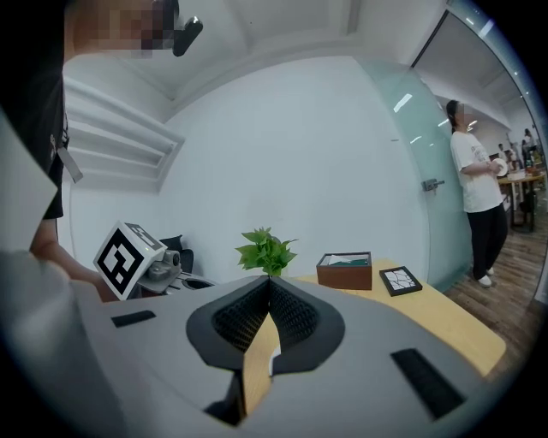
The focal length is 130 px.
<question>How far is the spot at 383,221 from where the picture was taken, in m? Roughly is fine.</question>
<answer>0.75 m.</answer>
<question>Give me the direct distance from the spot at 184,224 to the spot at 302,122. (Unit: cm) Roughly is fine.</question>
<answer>134 cm.</answer>
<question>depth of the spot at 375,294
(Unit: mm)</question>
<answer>320 mm.</answer>
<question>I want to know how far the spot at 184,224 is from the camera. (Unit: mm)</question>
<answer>1088 mm.</answer>
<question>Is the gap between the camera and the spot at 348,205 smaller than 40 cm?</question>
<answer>No.</answer>
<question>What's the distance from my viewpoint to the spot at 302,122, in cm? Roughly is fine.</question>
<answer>83 cm.</answer>
